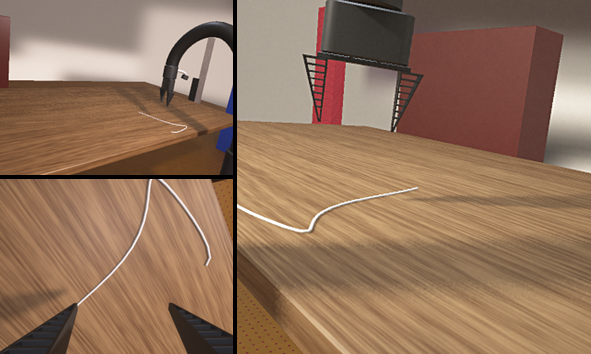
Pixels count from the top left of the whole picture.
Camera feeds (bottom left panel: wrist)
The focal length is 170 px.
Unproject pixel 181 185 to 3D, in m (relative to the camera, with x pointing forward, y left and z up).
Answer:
(0.230, -0.087, 0.109)

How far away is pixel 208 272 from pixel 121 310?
153 millimetres

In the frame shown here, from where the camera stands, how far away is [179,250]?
0.259m

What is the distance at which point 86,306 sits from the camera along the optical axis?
0.277 m

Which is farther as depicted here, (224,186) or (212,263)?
(224,186)

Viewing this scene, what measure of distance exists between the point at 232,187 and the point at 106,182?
106.5cm

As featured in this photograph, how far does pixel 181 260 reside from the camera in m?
0.264

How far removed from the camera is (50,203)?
0.739ft

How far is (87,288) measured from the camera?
0.267 metres

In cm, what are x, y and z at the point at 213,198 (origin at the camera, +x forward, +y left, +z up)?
(23.8, -13.5, 9.5)

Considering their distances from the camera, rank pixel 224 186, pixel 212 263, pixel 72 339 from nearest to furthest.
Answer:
pixel 212 263
pixel 72 339
pixel 224 186

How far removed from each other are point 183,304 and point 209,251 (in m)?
0.096

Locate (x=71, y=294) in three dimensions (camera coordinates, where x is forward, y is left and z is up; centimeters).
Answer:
(26.9, 7.0, -4.5)

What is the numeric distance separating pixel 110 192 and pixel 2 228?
0.153 metres

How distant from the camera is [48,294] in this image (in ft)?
0.871

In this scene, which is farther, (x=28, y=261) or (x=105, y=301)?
(x=105, y=301)

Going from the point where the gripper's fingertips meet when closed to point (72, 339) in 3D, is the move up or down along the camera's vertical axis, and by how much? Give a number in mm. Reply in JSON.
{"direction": "down", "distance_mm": 87}

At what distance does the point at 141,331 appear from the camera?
0.301 meters

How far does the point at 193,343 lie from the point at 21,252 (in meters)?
0.236

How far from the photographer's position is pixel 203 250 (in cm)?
26.2

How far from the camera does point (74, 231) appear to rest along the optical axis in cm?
23.9

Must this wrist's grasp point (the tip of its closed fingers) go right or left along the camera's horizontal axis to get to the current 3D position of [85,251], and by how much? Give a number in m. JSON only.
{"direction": "left", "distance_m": 0.052}

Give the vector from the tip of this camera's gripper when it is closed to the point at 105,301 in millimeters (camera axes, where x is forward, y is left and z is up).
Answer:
(109, 25, -17)

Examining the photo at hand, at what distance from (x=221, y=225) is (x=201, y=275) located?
80mm

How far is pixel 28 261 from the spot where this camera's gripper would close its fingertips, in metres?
0.162

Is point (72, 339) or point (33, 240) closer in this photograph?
point (33, 240)

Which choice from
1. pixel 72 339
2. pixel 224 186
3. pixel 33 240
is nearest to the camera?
pixel 33 240
